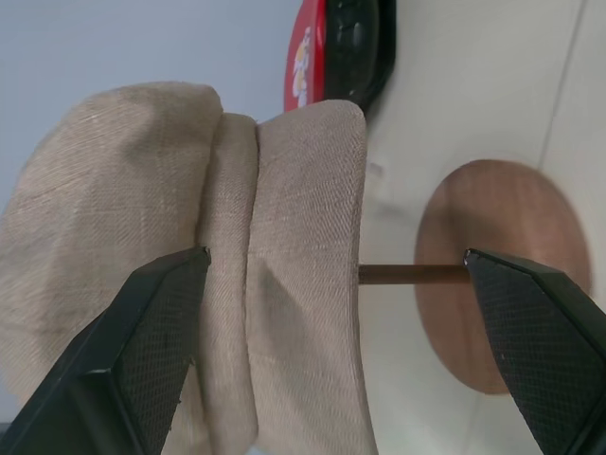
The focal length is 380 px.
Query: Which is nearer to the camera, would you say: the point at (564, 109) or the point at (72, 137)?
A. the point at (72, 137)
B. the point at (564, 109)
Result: A
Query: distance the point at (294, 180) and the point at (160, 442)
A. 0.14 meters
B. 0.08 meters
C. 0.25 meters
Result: B
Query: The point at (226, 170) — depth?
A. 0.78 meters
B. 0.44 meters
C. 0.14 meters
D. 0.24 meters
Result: C
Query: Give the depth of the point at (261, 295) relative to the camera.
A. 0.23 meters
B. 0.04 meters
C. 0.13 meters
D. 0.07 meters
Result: C
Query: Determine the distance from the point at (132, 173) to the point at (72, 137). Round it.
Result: 0.03 meters.
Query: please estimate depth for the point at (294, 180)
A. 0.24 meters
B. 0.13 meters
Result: B
